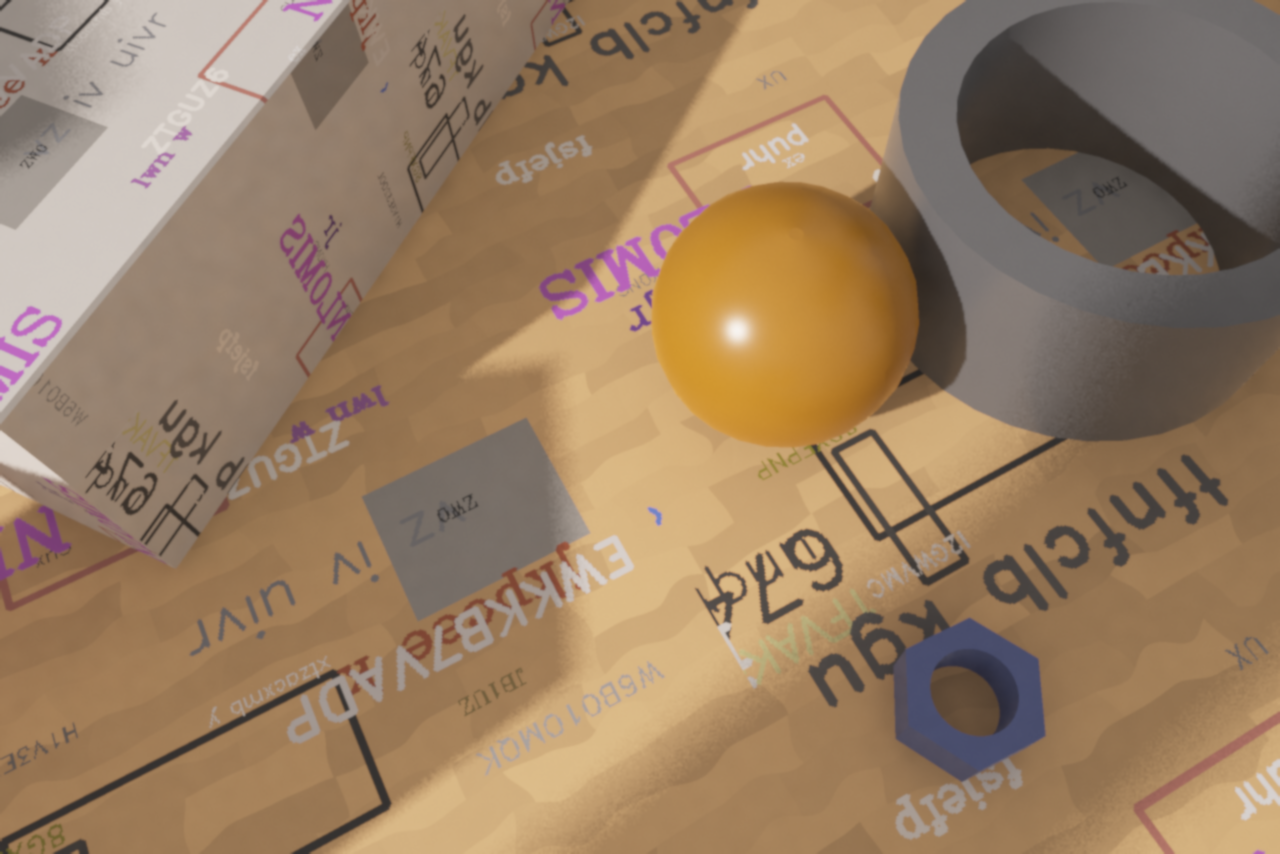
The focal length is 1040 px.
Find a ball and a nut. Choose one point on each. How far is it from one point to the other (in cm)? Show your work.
Ball: at (785, 314), depth ≈ 19.6 cm
Nut: at (1004, 680), depth ≈ 20.6 cm
Difference across the image ≈ 8.5 cm
Depth difference = 20.6 − 19.6 = 1.0 cm
Distance = √(difference across the image² + depth difference²) = √(8.5² + 1.0²) = 8.6 cm
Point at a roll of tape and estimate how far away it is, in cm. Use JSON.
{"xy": [1047, 302], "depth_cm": 20.2}
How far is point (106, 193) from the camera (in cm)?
19.1
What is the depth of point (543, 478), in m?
0.24
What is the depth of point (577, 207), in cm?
27.5
